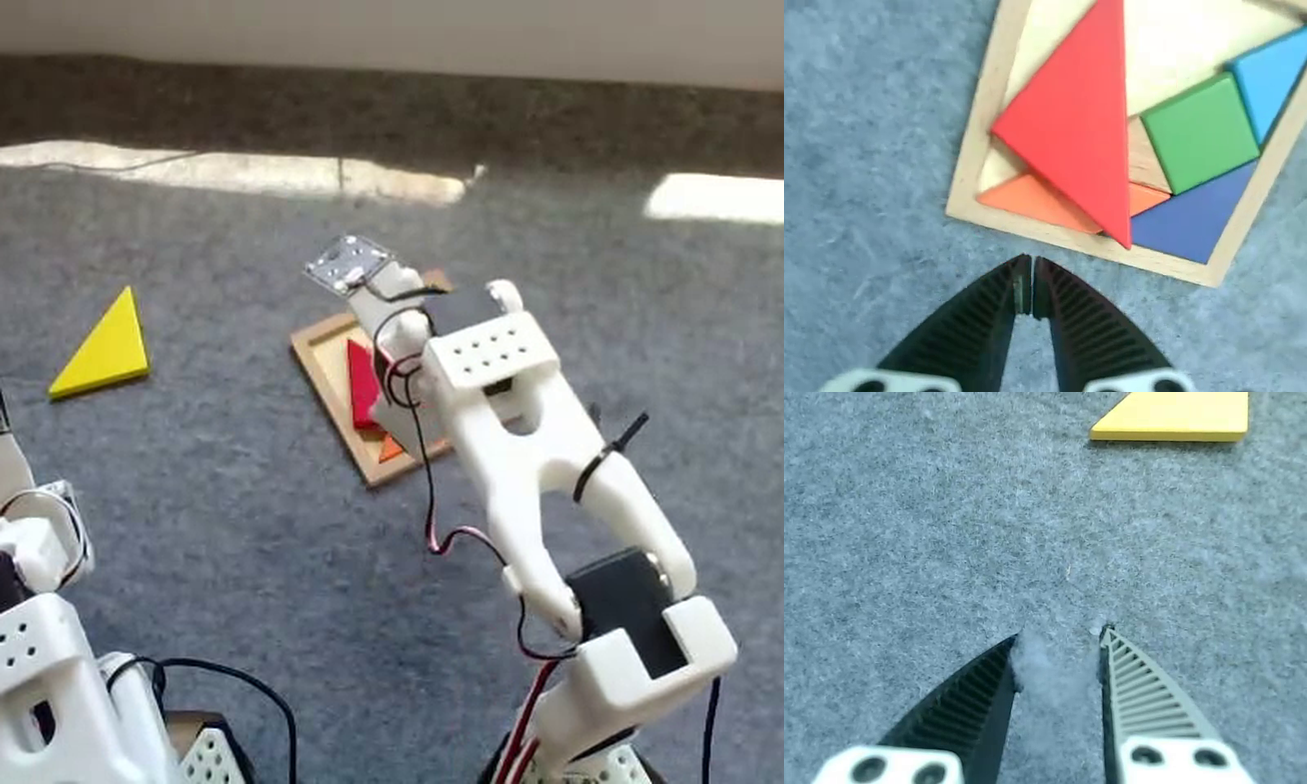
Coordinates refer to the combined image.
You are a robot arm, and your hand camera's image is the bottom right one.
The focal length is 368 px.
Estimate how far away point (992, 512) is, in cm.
17.7
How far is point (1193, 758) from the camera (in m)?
0.07
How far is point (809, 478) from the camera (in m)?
0.19
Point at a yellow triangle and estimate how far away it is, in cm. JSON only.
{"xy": [1176, 417], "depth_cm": 16.4}
